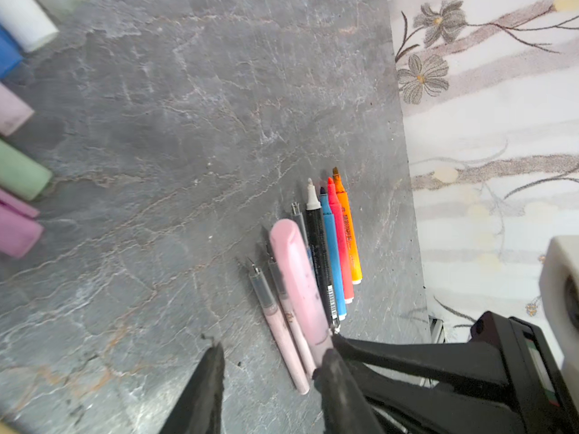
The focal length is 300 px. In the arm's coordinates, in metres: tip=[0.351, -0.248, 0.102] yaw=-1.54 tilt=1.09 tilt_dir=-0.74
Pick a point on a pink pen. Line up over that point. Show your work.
Pink pen: at (286, 239)
Going straight down, the gripper lands at: (131, 327)
Error right in the picture ≈ 0.090 m
Error up in the picture ≈ 0.042 m
Picture right, in the arm's axes = (cos(yaw), sin(yaw)) = (cos(-1.54), sin(-1.54)) = (0.031, -1.000)
Picture up, in the arm's axes = (-sin(yaw), cos(yaw)) = (1.000, 0.031)
Move = error right × picture right + error up × picture up = 0.090 × (0.031, -1.000) + 0.042 × (1.000, 0.031) = (0.045, -0.089) m
Target = tip + move = (0.351, -0.248) + (0.045, -0.089) = (0.396, -0.337) m
Length of the move = √(0.045² + (-0.089)²) = 0.100 m
Already lined up (within 0.02 m)? 0.100 ≥ 0.02, so no
